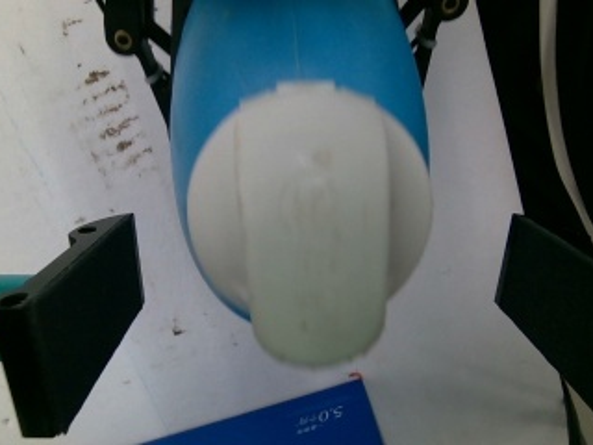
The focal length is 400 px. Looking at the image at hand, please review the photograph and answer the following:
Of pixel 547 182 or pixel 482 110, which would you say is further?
pixel 547 182

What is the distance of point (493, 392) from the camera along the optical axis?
1.017 feet

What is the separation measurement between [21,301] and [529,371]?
34.4 cm

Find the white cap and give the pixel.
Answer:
(312,223)

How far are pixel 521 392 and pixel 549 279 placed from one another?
280 mm

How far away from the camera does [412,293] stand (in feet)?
0.950

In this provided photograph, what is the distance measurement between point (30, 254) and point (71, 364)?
0.245 m

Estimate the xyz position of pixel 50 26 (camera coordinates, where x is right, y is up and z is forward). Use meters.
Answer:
(-0.151, 0.120, 0.241)

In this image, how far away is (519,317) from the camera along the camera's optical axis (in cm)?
9.6

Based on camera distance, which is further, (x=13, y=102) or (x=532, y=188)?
(x=532, y=188)

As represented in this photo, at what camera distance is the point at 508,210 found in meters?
0.280

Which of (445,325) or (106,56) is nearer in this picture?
(106,56)

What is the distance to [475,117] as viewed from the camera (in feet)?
0.870

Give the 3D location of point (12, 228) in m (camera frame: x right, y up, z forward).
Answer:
(-0.194, -0.004, 0.266)

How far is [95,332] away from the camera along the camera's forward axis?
0.079m

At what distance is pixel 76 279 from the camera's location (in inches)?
2.87

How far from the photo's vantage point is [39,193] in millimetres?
262

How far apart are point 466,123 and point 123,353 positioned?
287 millimetres
